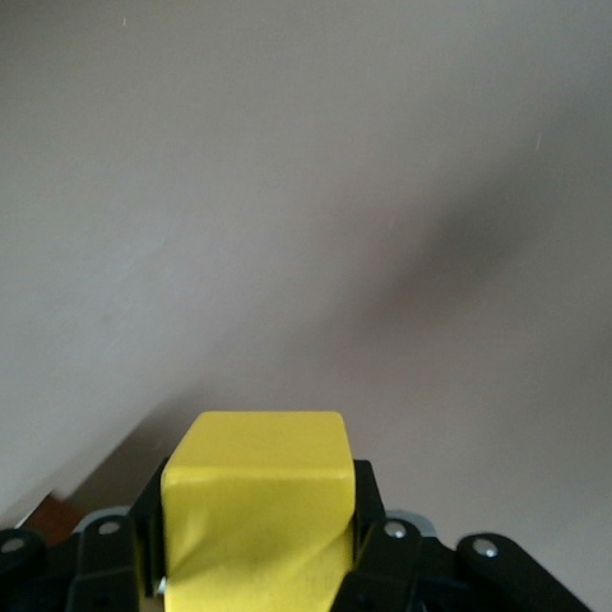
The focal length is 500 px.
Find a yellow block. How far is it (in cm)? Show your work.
Pixel: (256, 483)
Edges: (165, 511), (353, 511)
Apparent size = 353 - 165 = 188 px
True size ≈ 4.8 cm
Distance = focal length · true size / apparent size = 500 · 4.8 / 188 = 12.8 cm
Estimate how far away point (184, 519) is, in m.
0.12
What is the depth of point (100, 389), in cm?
42.7
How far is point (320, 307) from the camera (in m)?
0.42
